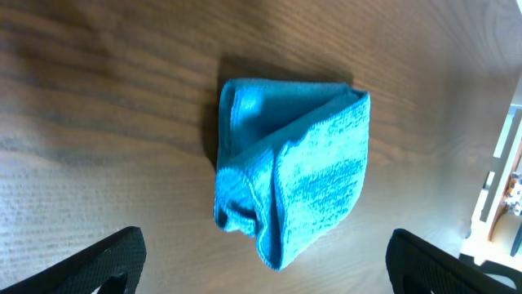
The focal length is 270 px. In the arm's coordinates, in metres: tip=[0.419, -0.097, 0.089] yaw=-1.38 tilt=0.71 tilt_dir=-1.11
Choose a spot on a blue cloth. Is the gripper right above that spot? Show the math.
Blue cloth: pixel (294, 125)
Going straight down, the gripper lands at: (163, 166)
Offset right in the image ≈ 0.074 m
Offset up in the image ≈ 0.024 m
Image right, in the arm's axes = (cos(yaw), sin(yaw)) = (cos(-1.38), sin(-1.38)) = (0.190, -0.982)
Image up, in the arm's axes = (-sin(yaw), cos(yaw)) = (0.982, 0.190)
Move = offset right × image right + offset up × image up = 0.074 × (0.190, -0.982) + 0.024 × (0.982, 0.190) = (0.038, -0.068) m
New position = tip + move = (0.419, -0.097) + (0.038, -0.068) = (0.457, -0.165) m
Length of the move = √(0.038² + (-0.068)²) = 0.078 m
Lined up (within 0.02 m)? 0.078 ≥ 0.02, so no
